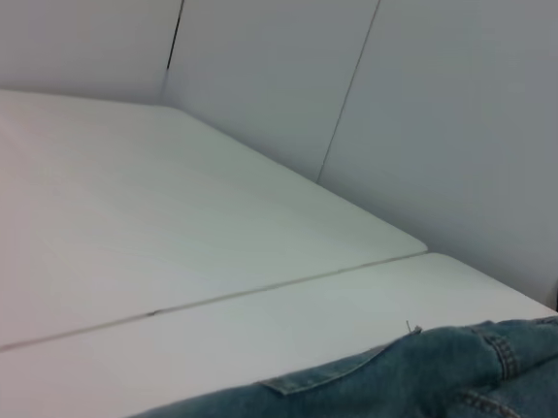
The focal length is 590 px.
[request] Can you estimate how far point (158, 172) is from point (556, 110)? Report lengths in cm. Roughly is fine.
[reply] Around 51 centimetres, point to point.
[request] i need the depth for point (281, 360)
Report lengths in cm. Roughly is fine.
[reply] Somewhere near 44 centimetres.
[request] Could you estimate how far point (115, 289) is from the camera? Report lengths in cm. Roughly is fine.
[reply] Looks like 46 centimetres.
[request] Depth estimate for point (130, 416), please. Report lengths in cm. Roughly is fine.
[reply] The camera is 31 centimetres from point (130, 416).
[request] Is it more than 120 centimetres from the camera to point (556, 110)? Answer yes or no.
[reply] no
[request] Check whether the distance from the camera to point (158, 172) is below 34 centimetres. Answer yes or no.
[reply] no
